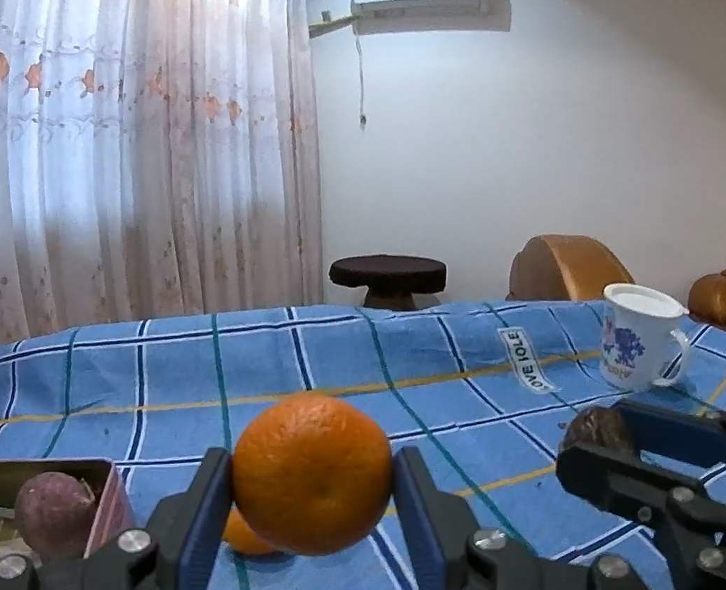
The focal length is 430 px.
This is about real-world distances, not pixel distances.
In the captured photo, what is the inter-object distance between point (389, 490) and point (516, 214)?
256.9 cm

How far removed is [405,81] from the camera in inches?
95.13

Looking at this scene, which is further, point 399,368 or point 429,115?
point 429,115

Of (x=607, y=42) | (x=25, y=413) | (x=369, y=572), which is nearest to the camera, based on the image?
(x=369, y=572)

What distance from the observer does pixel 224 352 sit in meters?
0.390

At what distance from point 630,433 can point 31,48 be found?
4.476 feet

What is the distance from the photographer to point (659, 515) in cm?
8.8

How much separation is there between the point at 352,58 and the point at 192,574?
111.99 inches

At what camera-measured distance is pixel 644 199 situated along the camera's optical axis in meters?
2.247

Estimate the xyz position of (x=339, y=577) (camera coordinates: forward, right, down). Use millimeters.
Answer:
(182, -9, 141)

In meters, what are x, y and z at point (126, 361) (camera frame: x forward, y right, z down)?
(0.363, -0.225, 0.060)

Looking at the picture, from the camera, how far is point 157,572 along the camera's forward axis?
0.199 ft

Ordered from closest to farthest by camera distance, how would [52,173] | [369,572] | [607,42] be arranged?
[369,572], [52,173], [607,42]

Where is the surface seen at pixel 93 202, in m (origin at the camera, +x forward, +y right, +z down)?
(1.051, -0.767, -0.293)

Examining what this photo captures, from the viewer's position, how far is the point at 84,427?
30.2 cm

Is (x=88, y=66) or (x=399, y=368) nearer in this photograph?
(x=399, y=368)

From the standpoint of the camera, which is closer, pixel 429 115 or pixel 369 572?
pixel 369 572

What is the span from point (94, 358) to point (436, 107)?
8.177 feet

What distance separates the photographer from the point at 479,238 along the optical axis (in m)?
2.528

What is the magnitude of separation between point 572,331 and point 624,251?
7.663 ft

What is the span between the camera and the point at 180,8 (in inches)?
49.55

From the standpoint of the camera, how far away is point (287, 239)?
2254 millimetres

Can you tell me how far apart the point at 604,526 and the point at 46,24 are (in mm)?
1485
